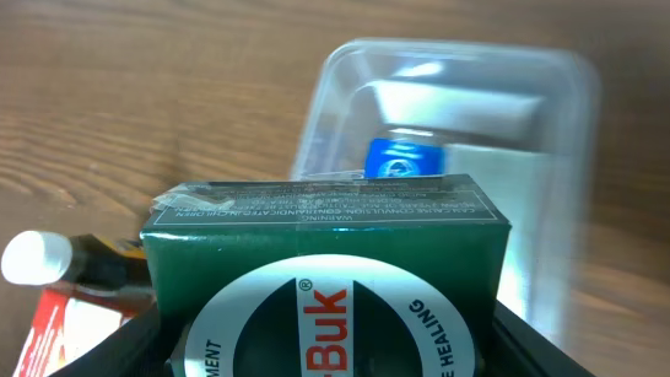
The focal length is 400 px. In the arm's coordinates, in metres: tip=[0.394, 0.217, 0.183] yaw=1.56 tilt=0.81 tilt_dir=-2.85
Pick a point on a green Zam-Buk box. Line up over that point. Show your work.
Green Zam-Buk box: pixel (330, 275)
Going straight down, the gripper lands at: (330, 321)
Offset right in the picture ≈ 0.010 m
Offset up in the picture ≈ 0.008 m
Picture right, in the arm's axes = (cos(yaw), sin(yaw)) = (cos(1.56), sin(1.56)) = (0.011, 1.000)
Picture up, in the arm's axes = (-sin(yaw), cos(yaw)) = (-1.000, 0.011)
Move = offset right · picture right + offset up · picture up = 0.010 · (0.011, 1.000) + 0.008 · (-1.000, 0.011) = (-0.008, 0.010) m
Target = tip + move = (0.394, 0.217) + (-0.008, 0.010) = (0.386, 0.227) m
Distance to move = √((-0.008)² + 0.010²) = 0.013 m
Lined up before the move (within 0.02 m)? 0.013 < 0.02, so yes
